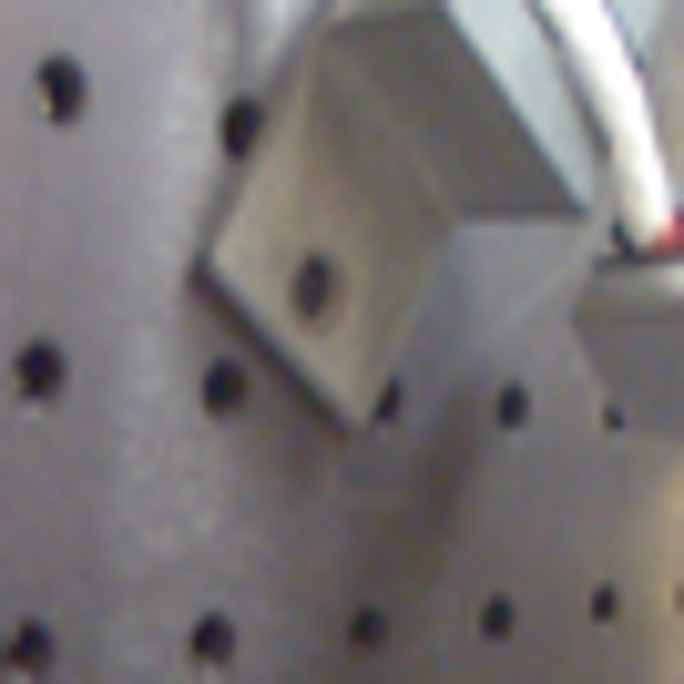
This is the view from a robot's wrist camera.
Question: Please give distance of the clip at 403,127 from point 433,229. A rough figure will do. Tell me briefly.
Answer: Looks like 13 mm.

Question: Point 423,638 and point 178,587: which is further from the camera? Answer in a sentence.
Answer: Point 423,638 is farther.

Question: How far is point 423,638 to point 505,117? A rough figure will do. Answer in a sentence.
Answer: My estimate is 61 mm.

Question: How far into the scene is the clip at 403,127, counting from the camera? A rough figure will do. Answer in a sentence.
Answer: It's roughly 139 mm from the lens.

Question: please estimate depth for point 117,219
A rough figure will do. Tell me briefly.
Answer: Close to 125 mm.

